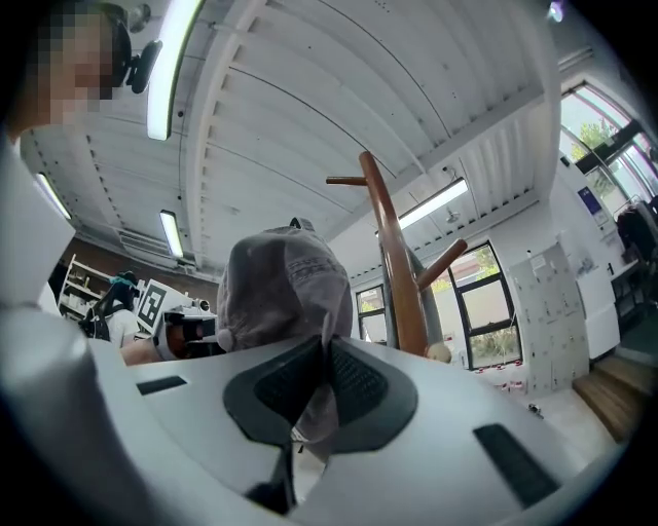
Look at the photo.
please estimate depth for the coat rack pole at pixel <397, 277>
around 0.19 metres

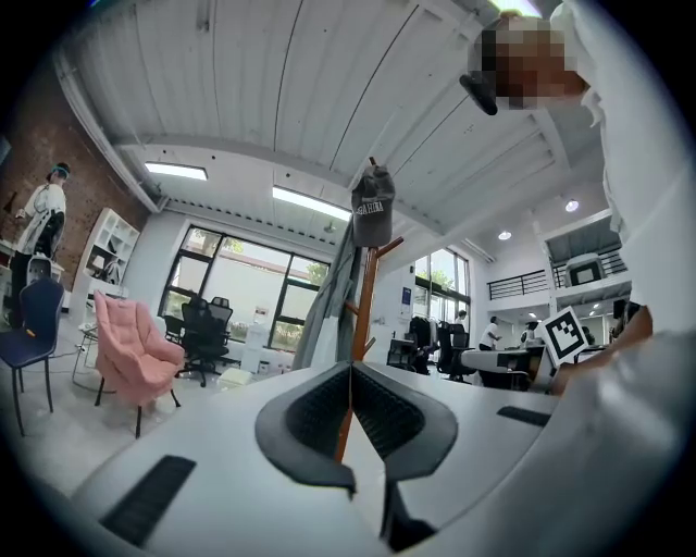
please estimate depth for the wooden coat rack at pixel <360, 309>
around 0.43 metres

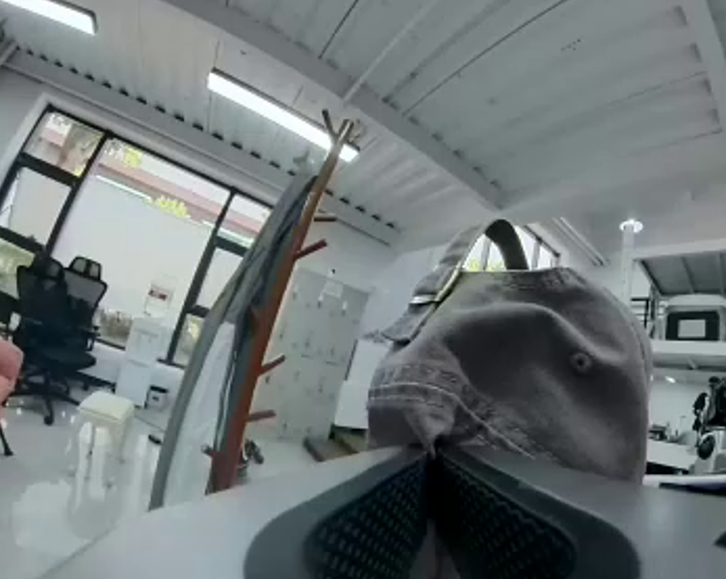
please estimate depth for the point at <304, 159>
around 2.67 metres

